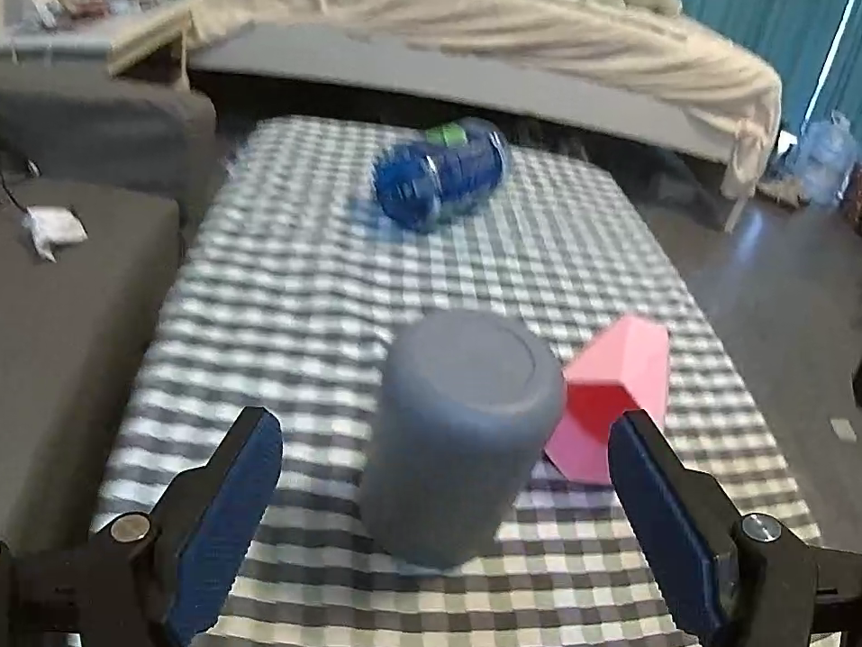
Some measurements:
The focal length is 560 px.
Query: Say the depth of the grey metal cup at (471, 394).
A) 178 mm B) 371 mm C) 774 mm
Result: A)
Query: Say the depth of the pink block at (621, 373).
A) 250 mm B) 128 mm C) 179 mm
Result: A)
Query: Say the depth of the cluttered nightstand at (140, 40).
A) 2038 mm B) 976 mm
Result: B)
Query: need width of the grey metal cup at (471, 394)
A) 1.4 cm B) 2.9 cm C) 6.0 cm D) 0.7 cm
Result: C)
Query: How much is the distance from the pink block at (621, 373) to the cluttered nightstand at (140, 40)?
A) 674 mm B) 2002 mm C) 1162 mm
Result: C)
